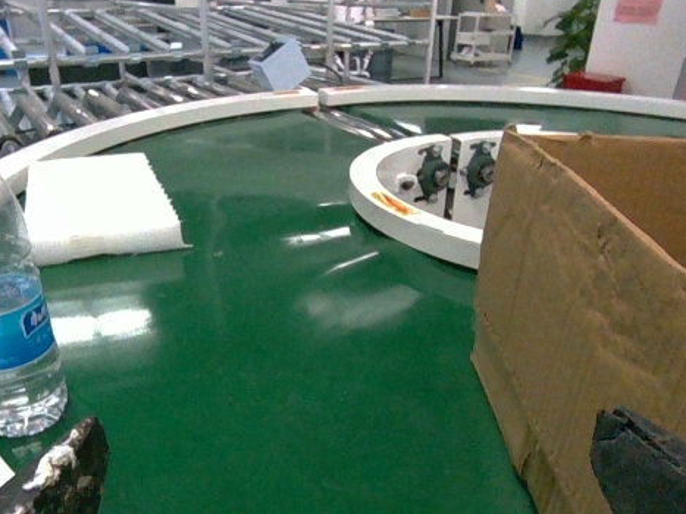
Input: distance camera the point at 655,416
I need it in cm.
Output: Approx. 23 centimetres.
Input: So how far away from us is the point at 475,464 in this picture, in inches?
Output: Approx. 16 inches.
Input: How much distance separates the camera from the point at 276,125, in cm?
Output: Approx. 128 centimetres.
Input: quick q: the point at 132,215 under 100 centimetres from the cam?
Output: Yes.
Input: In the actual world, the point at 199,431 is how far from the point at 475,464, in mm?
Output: Approx. 194 millimetres.
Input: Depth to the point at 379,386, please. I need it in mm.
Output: Approx. 474 millimetres.
